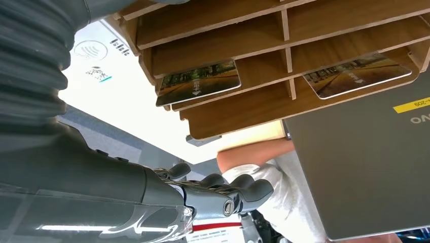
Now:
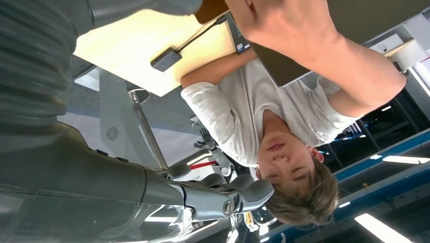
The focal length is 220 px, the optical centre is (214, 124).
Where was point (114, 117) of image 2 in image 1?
[155, 161]
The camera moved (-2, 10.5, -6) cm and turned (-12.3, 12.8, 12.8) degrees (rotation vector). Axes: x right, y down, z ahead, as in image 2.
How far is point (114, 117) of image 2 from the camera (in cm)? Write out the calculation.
In image 1: (155, 161)
Lens distortion: small
Corrected for the turn = (155, 161) rotated by (12.3, -12.8, -12.8) degrees = (105, 133)
Shift in y = 133 - 117 = 16 px
Pixels from centre = 133 - 124 = 9 px
Depth = (focal length · move down - pixels from centre · move ahead) / shift = (220 · 10.5 - 9 · (-6)) / 16 = (2310 - (-54)) / 16 = 2364 / 16 = 147.8 cm
